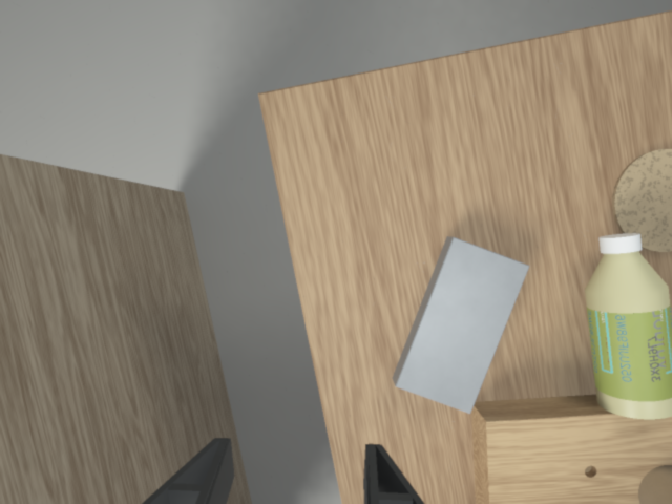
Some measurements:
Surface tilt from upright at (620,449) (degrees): 90 deg
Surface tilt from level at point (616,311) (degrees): 46 deg
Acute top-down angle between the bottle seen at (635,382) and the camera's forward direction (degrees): 5 deg
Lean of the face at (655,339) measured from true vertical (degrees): 88 deg
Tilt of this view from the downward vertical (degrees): 4 deg
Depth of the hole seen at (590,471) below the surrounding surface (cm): 0.8 cm
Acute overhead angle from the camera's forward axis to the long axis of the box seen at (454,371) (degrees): 24 deg
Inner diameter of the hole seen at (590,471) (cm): 1.1 cm
